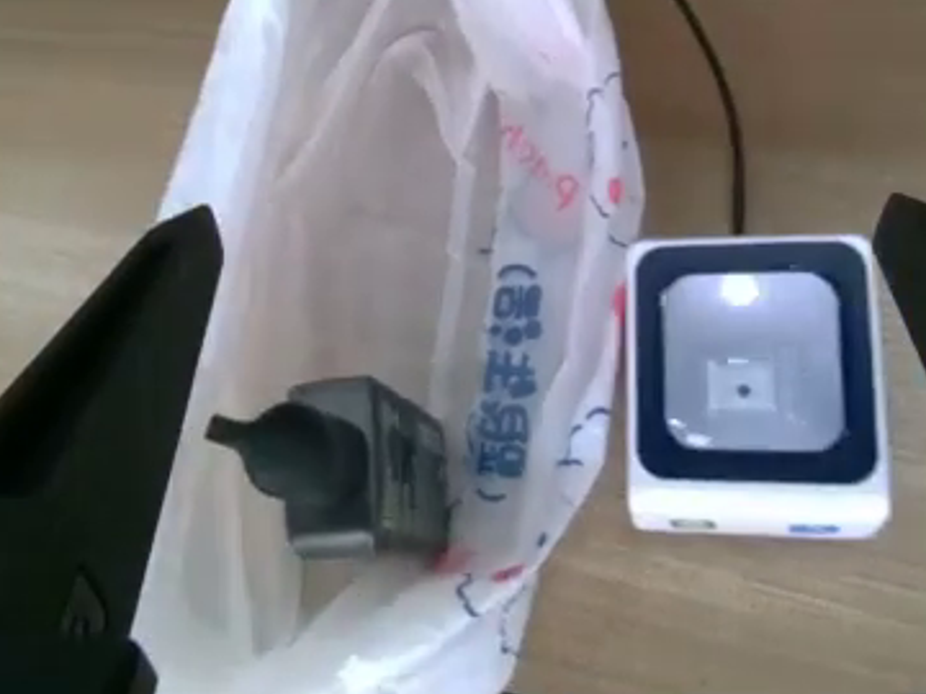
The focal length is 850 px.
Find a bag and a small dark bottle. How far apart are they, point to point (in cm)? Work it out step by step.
Bag: pixel (410, 163), depth ≈ 43.6 cm
Small dark bottle: pixel (340, 451), depth ≈ 28.4 cm
Offset in the image plane ≈ 11.7 cm
Depth offset = 43.6 - 28.4 = 15.2 cm
Distance = sqrt(offset in the image plane^2 + depth offset^2) = sqrt(11.7^2 + 15.2^2) = 19.2 cm
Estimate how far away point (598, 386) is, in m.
0.332
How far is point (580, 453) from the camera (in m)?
0.329
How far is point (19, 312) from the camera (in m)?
0.475
